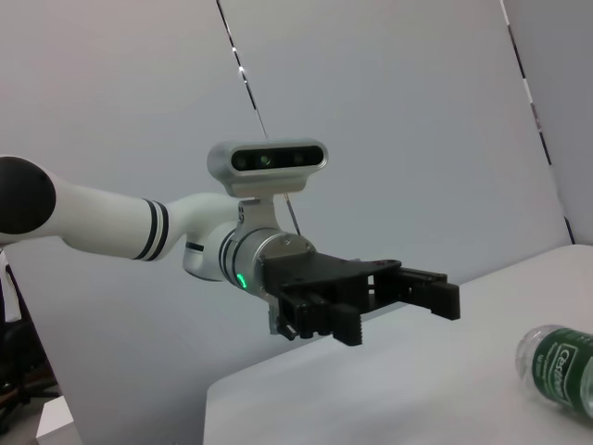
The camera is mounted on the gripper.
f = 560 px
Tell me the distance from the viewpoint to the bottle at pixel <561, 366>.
Roughly 42.5 cm.
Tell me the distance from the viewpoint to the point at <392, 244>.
Roughly 86.6 cm.
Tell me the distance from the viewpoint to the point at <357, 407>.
Roughly 58.1 cm.
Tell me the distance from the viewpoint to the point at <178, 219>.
Roughly 52.7 cm.
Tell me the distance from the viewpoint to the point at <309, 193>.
Roughly 84.6 cm.
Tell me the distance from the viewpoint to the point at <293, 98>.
Roughly 82.9 cm.
